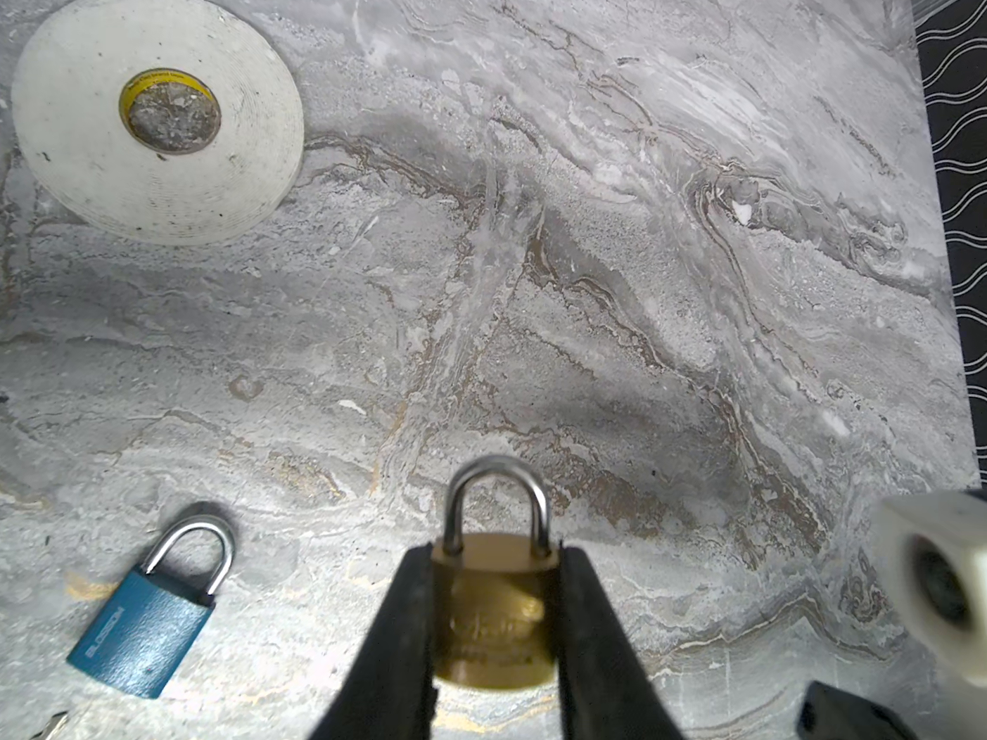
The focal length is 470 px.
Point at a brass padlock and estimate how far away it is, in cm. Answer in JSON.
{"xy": [494, 575], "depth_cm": 8.1}
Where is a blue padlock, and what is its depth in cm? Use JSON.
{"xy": [138, 640], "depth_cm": 19.0}
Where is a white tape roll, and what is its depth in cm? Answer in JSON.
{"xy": [161, 198], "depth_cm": 22.0}
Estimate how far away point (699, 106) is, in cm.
38.5
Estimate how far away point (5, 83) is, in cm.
21.2
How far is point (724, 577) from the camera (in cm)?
32.0
